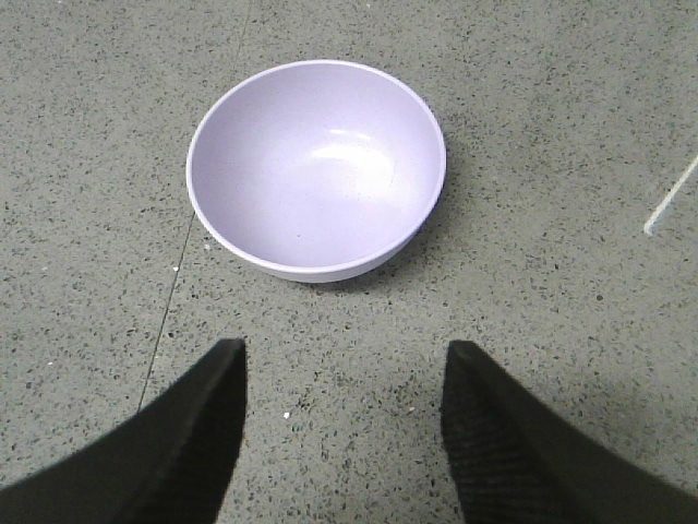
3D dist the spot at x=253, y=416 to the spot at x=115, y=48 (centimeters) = 29.9
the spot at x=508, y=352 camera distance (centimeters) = 28.9
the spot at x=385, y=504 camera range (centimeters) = 25.6
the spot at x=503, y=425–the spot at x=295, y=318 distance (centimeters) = 22.3
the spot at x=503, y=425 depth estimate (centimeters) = 8.5
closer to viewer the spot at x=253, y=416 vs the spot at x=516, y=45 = spot at x=253, y=416
